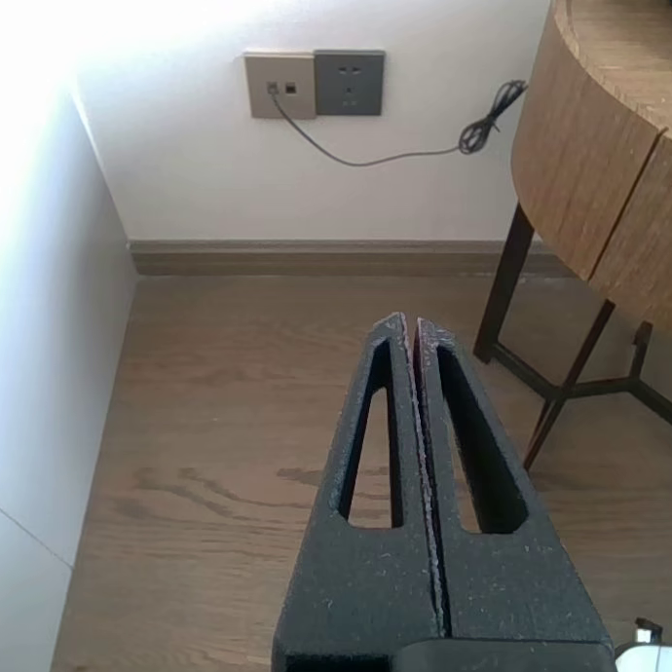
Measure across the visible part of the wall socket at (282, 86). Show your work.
Actual size ~ 8.4 cm
Endpoints: (248, 86), (314, 86)
Size in pixels = 314 - 248 = 66 px
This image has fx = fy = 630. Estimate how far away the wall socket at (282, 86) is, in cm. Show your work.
Depth = focal length * actual size / size in pixels = 630 * 8.4 / 66 = 80.2 cm
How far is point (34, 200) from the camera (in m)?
0.72
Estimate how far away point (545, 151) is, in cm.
53.2
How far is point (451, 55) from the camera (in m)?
0.79
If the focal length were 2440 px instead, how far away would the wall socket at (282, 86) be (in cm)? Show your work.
Depth = focal length * actual size / size in pixels = 2440 * 8.4 / 66 = 310.5 cm
